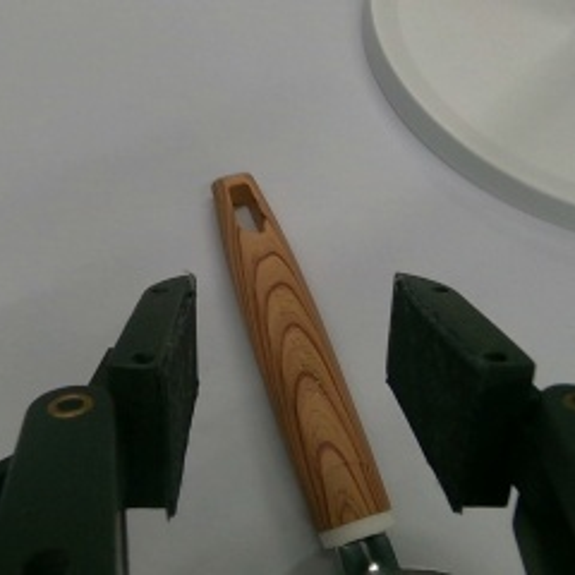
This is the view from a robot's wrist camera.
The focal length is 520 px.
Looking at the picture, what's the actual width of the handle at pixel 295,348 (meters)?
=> 0.021 meters
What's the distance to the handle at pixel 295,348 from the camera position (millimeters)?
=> 148 millimeters
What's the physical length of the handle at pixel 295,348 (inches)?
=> 4.6 inches
